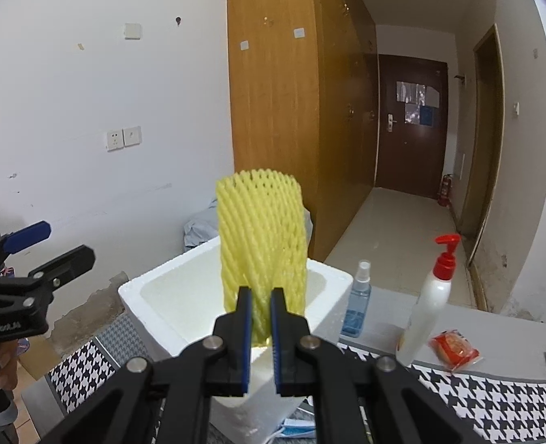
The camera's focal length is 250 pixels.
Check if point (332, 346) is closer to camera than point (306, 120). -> Yep.
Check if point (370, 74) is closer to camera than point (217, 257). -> Nope.
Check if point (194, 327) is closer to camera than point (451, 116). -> Yep.
